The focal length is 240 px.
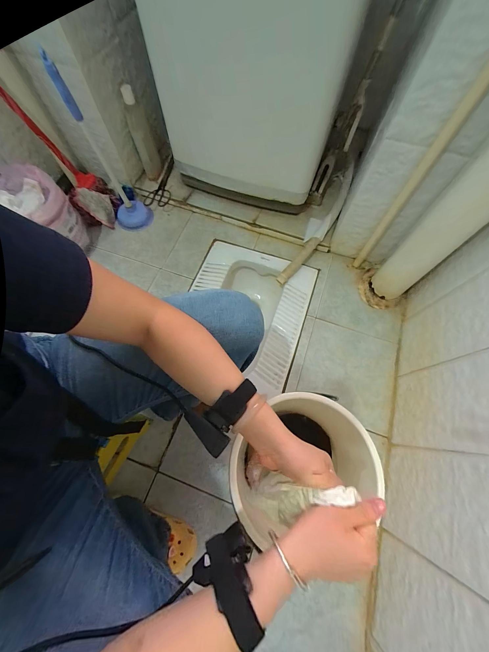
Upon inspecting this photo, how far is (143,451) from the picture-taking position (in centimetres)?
68.6

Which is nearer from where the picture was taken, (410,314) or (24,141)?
(410,314)

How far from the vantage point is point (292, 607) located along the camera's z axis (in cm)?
57.2

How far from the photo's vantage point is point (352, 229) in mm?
836

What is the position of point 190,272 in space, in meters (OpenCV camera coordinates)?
(-0.200, -0.200, 0.907)

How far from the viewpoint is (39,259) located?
0.221m

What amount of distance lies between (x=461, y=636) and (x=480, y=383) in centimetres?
39.7

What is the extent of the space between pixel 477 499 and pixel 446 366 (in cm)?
26.9

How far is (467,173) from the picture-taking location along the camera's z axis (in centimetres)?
51.1

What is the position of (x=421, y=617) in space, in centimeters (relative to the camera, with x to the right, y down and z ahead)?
(31.9, 52.5, 43.8)

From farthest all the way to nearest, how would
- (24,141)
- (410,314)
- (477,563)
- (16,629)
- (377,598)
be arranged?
(24,141) > (410,314) > (377,598) > (477,563) > (16,629)

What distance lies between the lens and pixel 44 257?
0.726 ft

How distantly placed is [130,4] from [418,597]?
145.1cm

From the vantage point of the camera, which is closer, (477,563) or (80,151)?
(477,563)

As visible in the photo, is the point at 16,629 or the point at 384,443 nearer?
the point at 16,629

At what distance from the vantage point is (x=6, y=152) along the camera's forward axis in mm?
763

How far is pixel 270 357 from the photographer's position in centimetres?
79.7

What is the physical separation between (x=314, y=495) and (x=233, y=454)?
0.242 m

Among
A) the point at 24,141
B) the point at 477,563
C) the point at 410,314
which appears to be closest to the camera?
the point at 477,563

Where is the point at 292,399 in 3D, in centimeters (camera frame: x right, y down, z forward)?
(10.6, 16.2, 53.9)

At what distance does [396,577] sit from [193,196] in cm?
129.0

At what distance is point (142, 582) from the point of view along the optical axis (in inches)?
12.17

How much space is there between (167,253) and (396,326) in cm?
87.3
